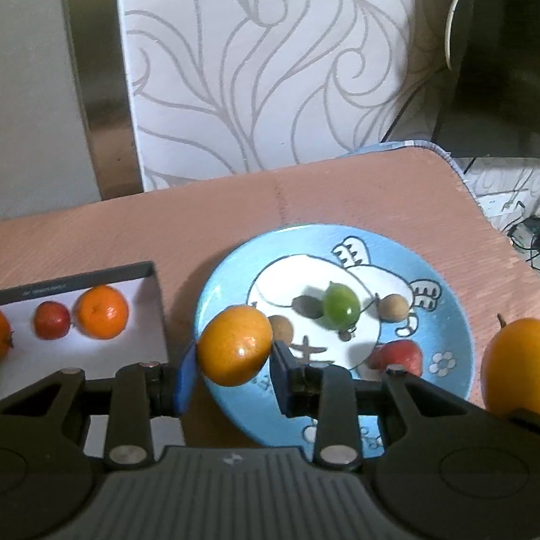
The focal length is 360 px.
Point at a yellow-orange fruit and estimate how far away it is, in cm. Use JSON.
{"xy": [234, 346], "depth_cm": 13.5}
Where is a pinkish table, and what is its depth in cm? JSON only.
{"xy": [331, 191], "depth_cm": 39.8}
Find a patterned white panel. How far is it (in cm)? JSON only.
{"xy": [259, 62], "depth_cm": 42.1}
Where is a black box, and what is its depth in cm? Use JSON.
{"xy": [159, 300], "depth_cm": 25.2}
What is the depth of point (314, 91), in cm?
47.2
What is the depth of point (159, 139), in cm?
46.5
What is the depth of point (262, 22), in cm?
38.0
